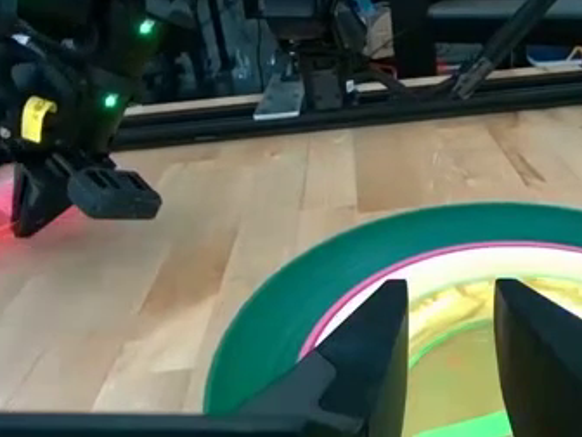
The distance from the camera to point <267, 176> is 53.1 cm.
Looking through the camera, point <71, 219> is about 50.7 cm away.
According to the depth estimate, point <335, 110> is 61.9 cm from the camera.
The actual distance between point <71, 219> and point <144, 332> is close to 19.2 cm.
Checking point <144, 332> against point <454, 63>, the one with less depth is point <144, 332>.
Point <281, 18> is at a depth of 56.7 cm.
